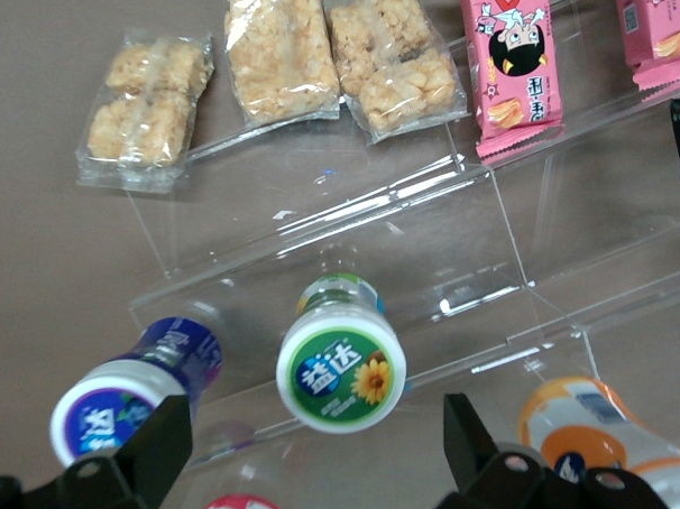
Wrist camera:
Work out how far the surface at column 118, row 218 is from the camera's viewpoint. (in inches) Close to 13.5in.
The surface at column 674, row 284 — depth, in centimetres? The depth is 34.9cm.
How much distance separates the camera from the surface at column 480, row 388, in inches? Maybe 14.3in.
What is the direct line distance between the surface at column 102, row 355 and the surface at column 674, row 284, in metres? About 0.478m, straight-line.
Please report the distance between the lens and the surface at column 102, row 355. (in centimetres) Somewhere near 36.2cm.
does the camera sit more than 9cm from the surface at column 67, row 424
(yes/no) yes
